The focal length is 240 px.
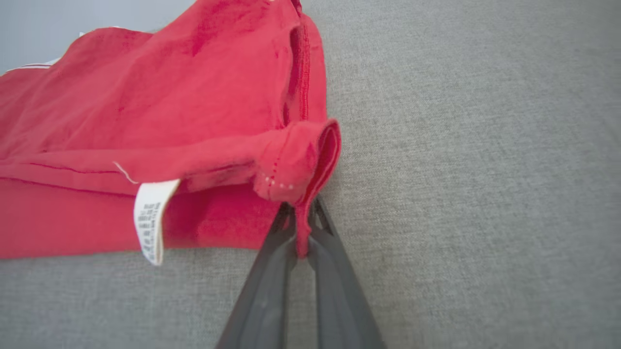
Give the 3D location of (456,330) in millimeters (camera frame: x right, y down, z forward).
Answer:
(52, 50, 84)

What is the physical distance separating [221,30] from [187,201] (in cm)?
16.5

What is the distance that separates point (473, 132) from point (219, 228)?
0.14 m

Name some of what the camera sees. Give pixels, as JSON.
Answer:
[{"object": "rolled red hem", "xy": [296, 165]}]

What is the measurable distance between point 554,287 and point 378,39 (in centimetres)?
18.4

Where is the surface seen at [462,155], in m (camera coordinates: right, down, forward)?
(0.074, -0.018, 0.116)

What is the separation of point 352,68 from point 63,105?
0.738 ft

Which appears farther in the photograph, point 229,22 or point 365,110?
point 229,22

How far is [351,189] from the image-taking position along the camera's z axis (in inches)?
4.54

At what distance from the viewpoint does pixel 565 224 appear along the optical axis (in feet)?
0.31

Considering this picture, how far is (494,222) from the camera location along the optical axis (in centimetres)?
9.9

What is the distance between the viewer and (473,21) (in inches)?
7.04

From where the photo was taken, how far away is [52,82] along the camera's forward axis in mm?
191

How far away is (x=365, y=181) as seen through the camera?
117mm

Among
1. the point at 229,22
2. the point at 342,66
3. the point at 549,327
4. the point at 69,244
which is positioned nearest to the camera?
the point at 549,327

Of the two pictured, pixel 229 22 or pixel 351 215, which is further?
pixel 229 22

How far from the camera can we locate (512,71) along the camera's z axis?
142mm

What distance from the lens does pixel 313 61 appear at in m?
0.16
